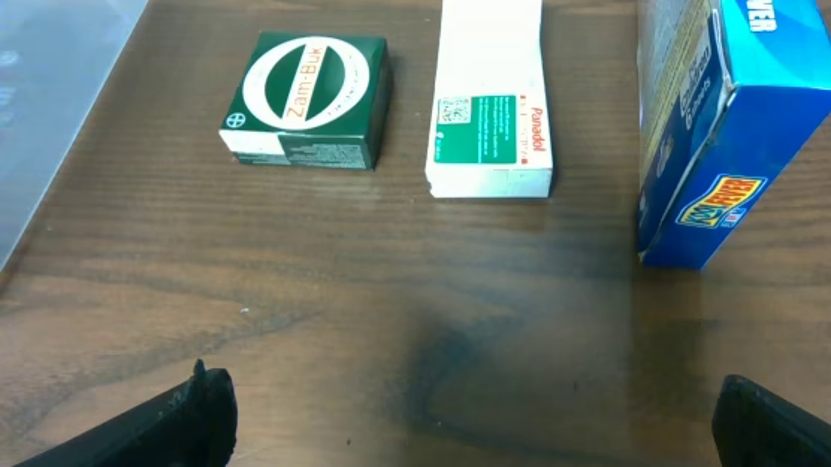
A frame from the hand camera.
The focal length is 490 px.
1. Find which of the blue-and-white carton seen at (734, 110) and the white-and-green box seen at (489, 90) is closer to the robot's fingertips.
The blue-and-white carton.
2. if the hand moves 20 cm straight ahead, does it still fall short of the small green box seen at (307, 101)
(Y/N)
N.
3. how far left-right is the small green box seen at (307, 101) relative to the hand
Left by 7.3 cm.
